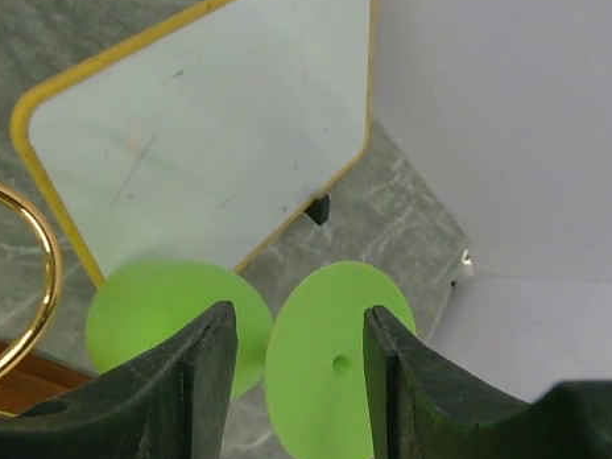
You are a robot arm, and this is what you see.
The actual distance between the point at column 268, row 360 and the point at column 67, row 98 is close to 6.5 inches.
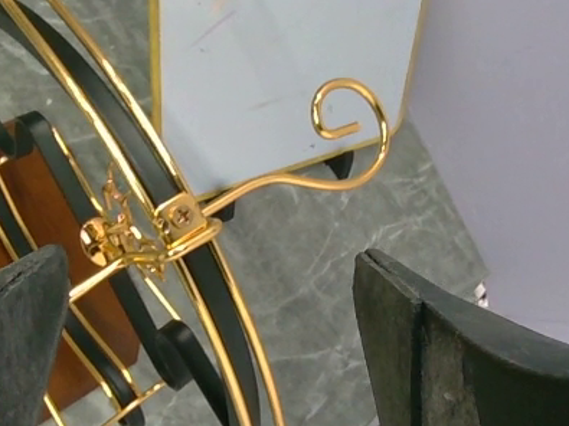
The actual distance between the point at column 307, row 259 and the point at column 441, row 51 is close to 10.1 inches.
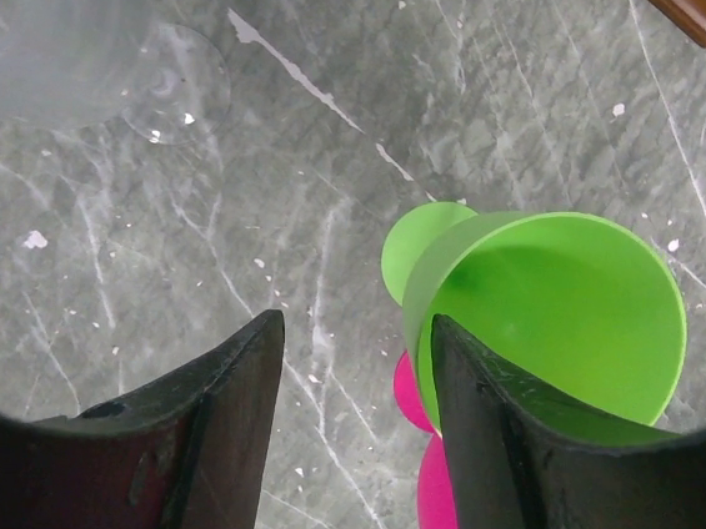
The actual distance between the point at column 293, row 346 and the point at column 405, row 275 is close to 3.3 inches.
